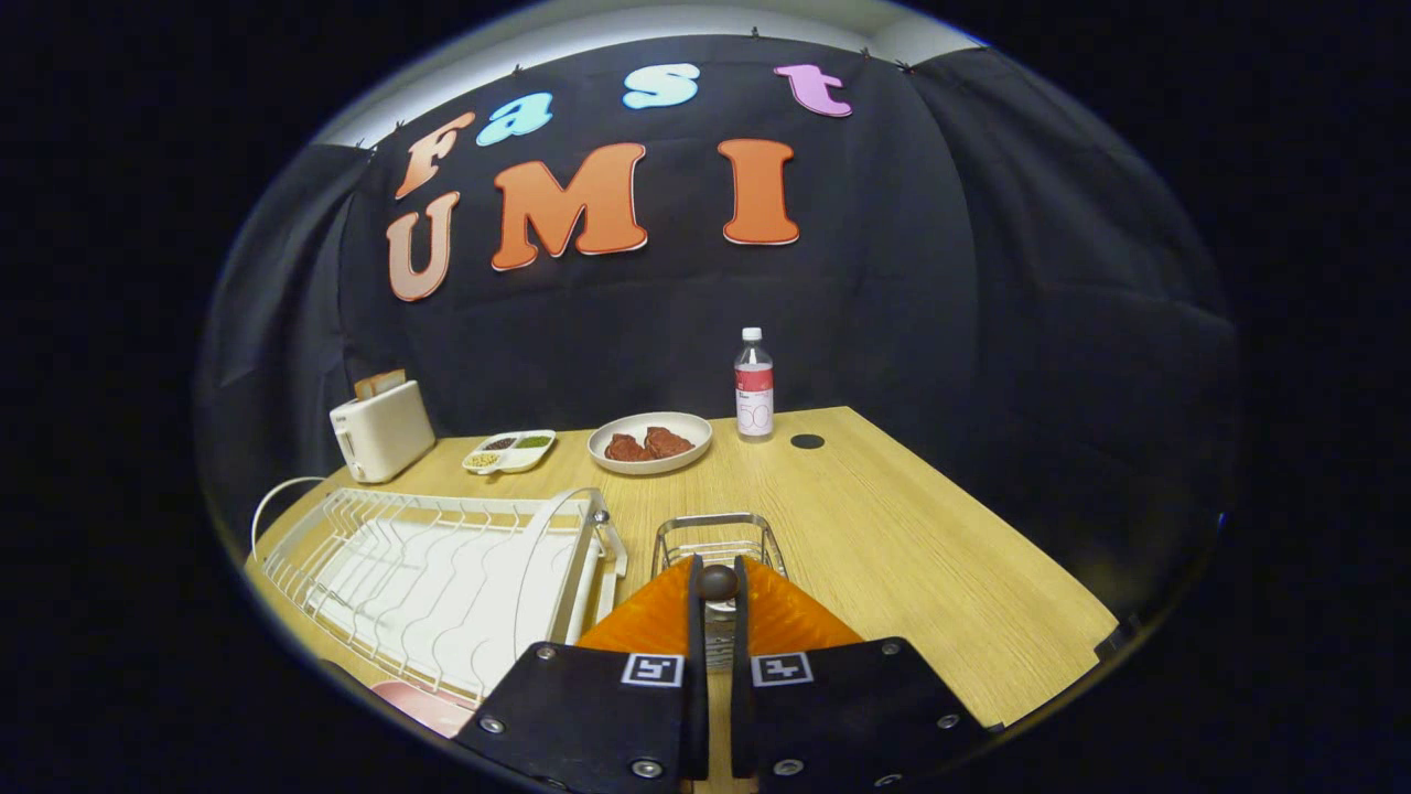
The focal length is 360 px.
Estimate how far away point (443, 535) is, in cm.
29.2
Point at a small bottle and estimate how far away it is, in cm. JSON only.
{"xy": [752, 362], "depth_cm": 52.7}
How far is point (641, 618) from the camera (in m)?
0.089
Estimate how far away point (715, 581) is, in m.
0.113
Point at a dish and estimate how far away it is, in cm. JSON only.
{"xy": [688, 426], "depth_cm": 60.1}
